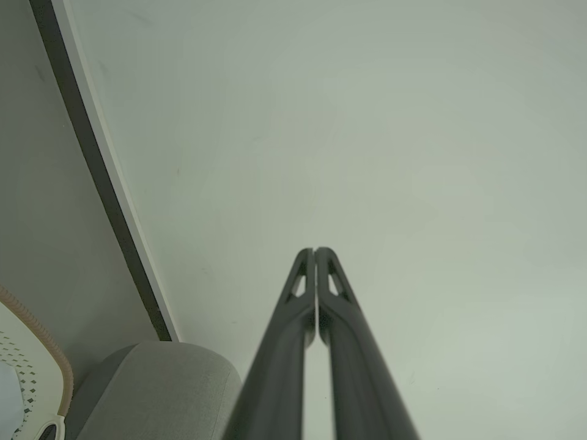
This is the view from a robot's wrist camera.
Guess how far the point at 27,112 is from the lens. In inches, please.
about 20.9 inches

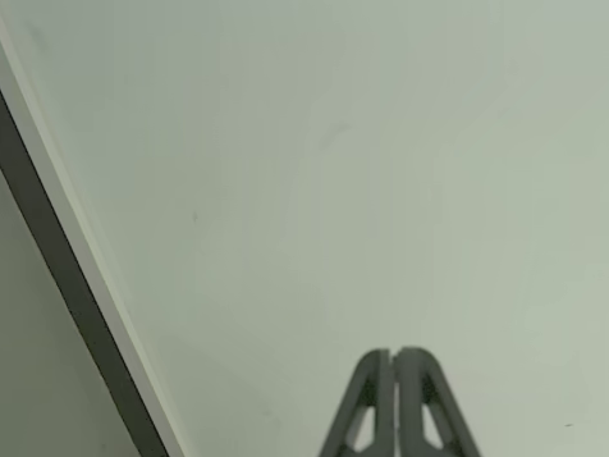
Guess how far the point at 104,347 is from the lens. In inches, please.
about 32.7 inches

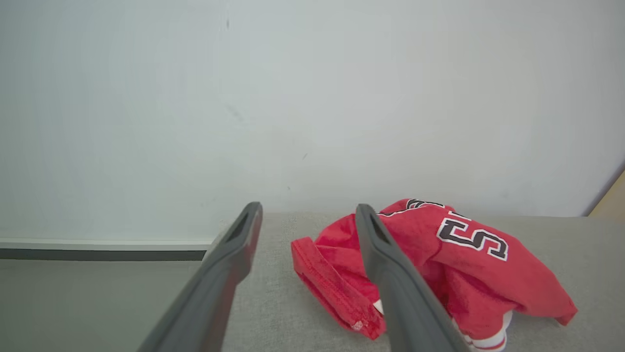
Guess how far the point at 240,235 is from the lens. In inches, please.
about 3.6 inches

